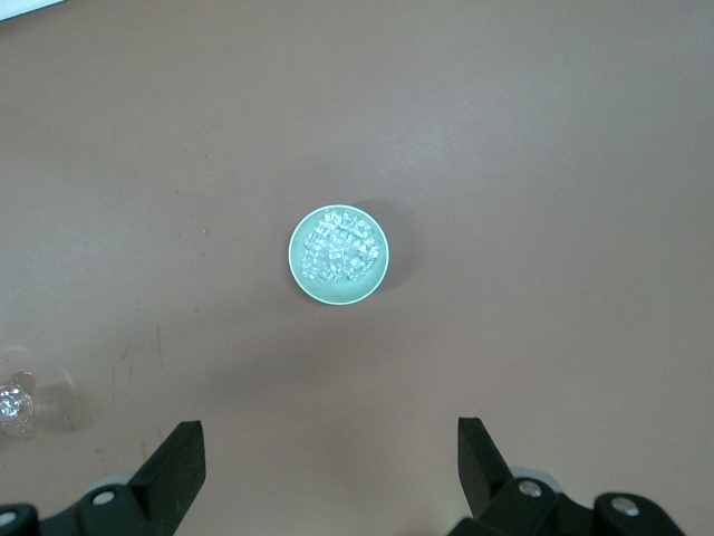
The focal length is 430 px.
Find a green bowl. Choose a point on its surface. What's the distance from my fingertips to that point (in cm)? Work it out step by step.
Where the fingertips would meet: pixel (331, 427), depth ≈ 16.4 cm
Green bowl: pixel (348, 293), depth ≈ 60.4 cm
Forward = object depth − fingertip depth = 60.4 − 16.4 = 44.0 cm
Right of the fingertips ≈ -0.4 cm
Down from the fingertips ≈ -2.7 cm
Total distance = √(forward² + right² + down²) = √(44.0² + (-0.4)² + (-2.7)²) = 44.1 cm
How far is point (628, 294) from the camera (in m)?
0.622
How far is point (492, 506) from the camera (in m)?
0.101
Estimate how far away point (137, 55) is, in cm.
59.9
